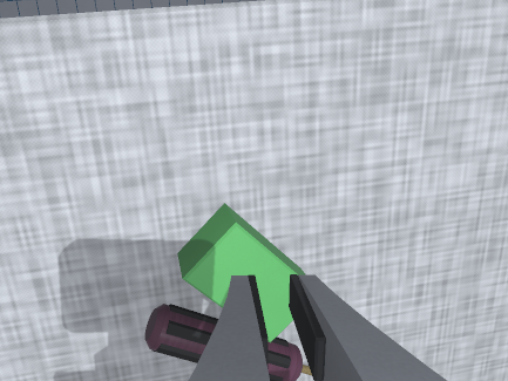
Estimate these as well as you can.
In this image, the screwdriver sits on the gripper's left.
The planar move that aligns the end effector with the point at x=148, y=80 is 4.2 centimetres to the left and 5.5 centimetres up.
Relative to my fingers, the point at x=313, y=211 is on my right.
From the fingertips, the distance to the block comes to 6.6 centimetres.
